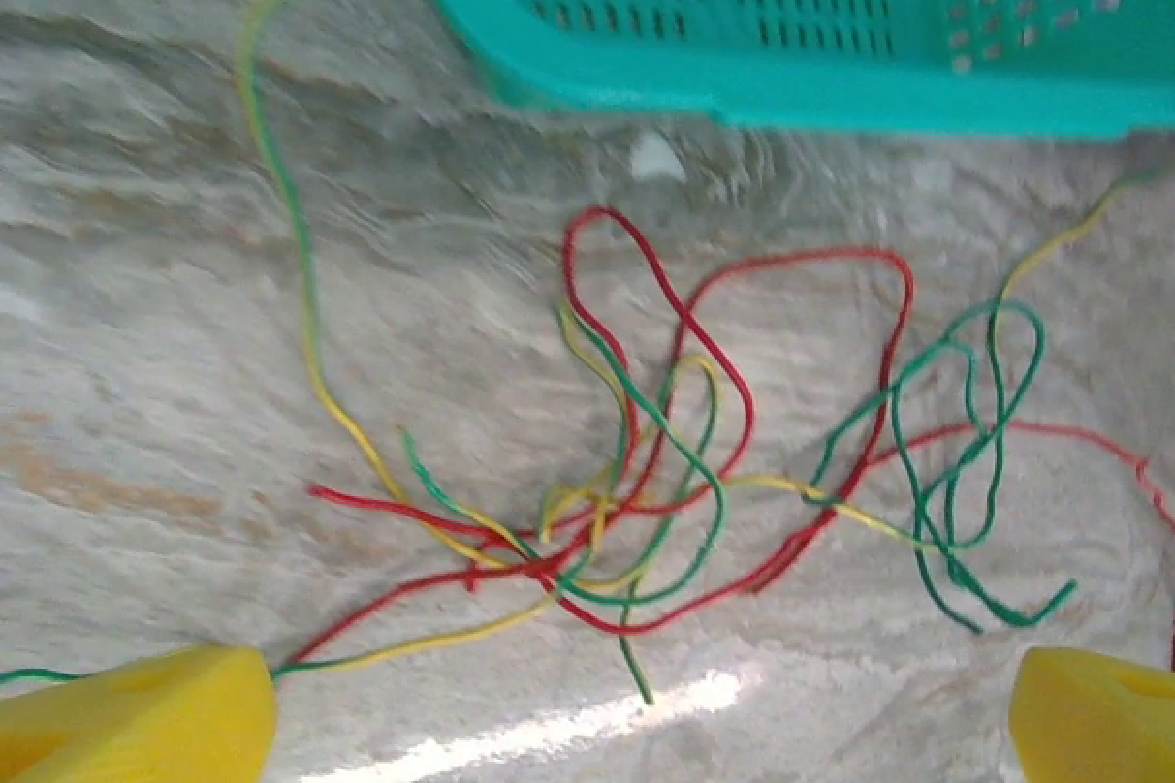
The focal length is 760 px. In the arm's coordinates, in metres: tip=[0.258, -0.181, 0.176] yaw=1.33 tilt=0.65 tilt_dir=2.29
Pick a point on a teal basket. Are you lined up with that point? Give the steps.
Teal basket: at (997, 35)
Where the gripper would land if lowered straight down: (435, 546)
Offset right in the picture ≈ 0.206 m
Offset up in the picture ≈ 0.195 m
Picture right, in the arm's axes = (cos(yaw), sin(yaw)) = (cos(1.33), sin(1.33)) = (0.238, 0.971)
Picture up, in the arm's axes = (-sin(yaw), cos(yaw)) = (-0.971, 0.238)
Move = offset right × picture right + offset up × picture up = 0.206 × (0.238, 0.971) + 0.195 × (-0.971, 0.238) = (-0.140, 0.246) m
New position = tip + move = (0.258, -0.181) + (-0.140, 0.246) = (0.118, 0.065) m
Length of the move = √((-0.140)² + 0.246²) = 0.283 m
Lined up (within 0.02 m)? 0.283 ≥ 0.02, so no
